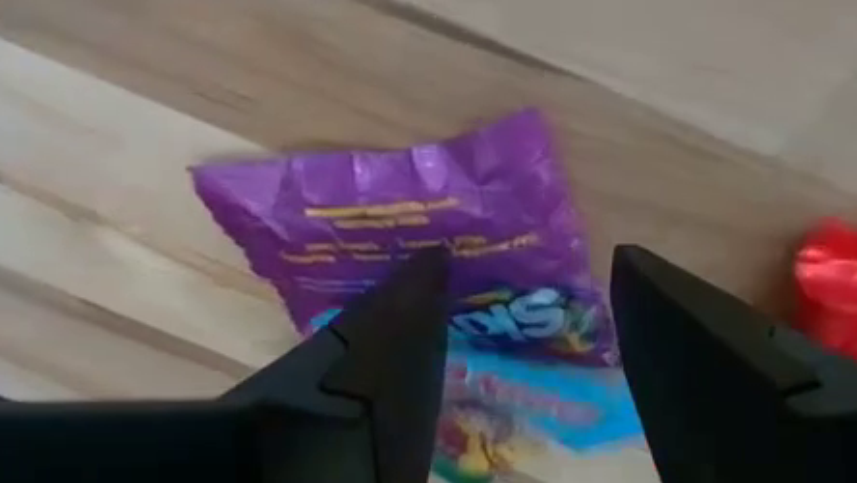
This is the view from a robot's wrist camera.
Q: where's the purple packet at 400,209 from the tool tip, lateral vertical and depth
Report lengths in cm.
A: 2.7 centimeters to the left, 0.0 centimeters up, 2.4 centimeters forward
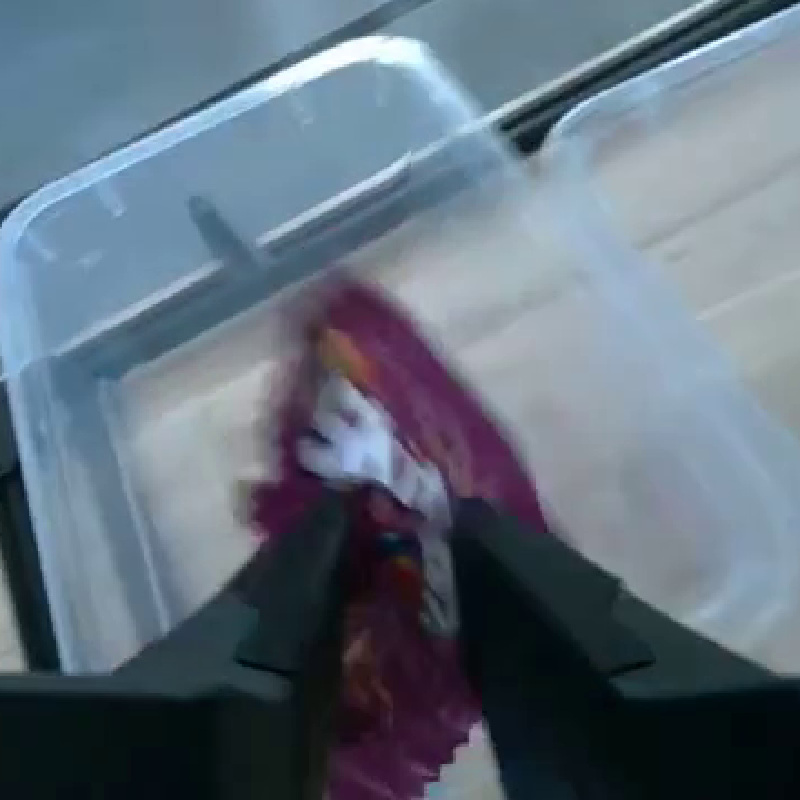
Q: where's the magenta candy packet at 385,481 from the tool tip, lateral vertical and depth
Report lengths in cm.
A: 0.4 centimeters to the left, 1.0 centimeters up, 0.3 centimeters back
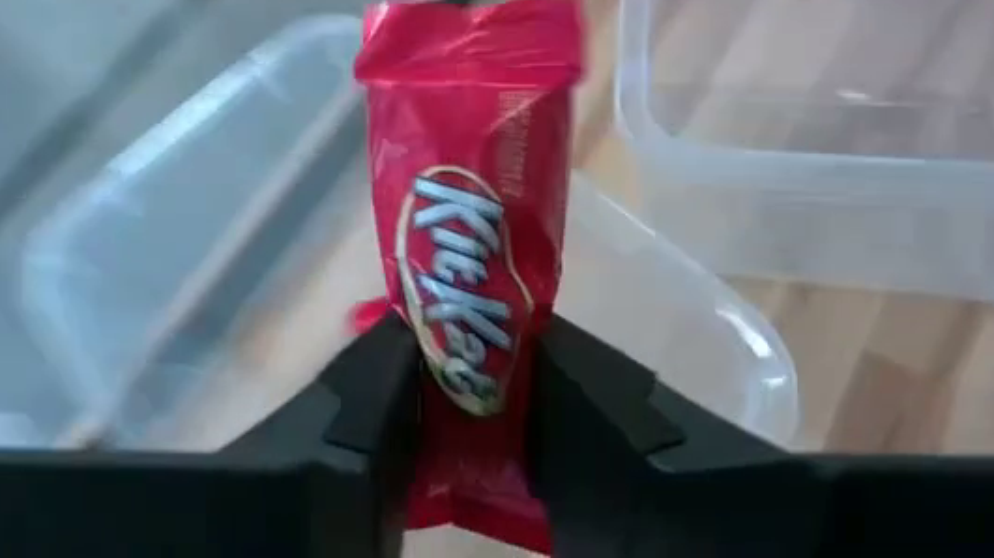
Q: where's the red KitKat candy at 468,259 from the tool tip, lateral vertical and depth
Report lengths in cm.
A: 0.3 centimeters to the left, 2.3 centimeters up, 2.0 centimeters back
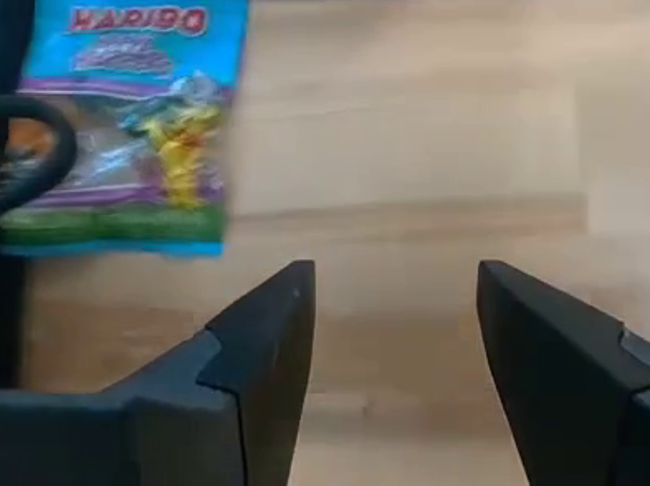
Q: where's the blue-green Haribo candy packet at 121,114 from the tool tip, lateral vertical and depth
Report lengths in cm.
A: 8.6 centimeters to the left, 2.0 centimeters up, 7.3 centimeters forward
